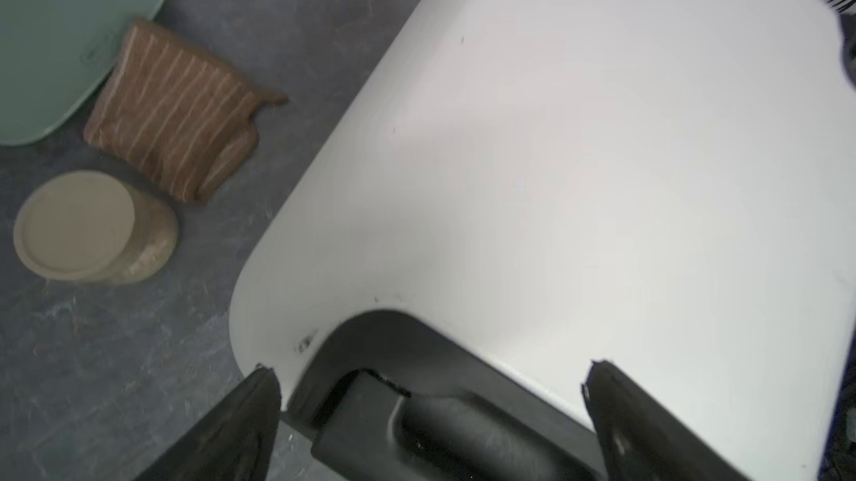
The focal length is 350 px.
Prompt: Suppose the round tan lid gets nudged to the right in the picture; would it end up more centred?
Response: yes

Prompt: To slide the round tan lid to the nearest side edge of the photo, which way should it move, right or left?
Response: left

